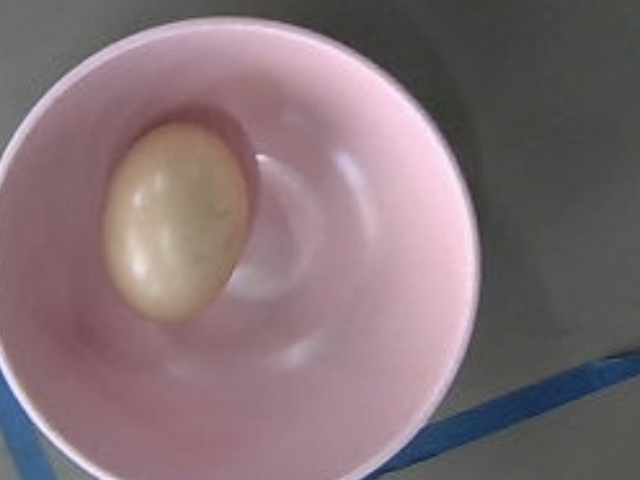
Find the distance between the small pink bowl at (349, 367) and the tan egg at (179, 218). Round it.
Answer:
7 cm
Is the tan egg at (179, 218)'s width bigger than 1.8 cm? (yes/no)
Answer:
Yes
Give an estimate of the overall length of the tan egg at (179, 218). Round it.
Answer:
6 cm
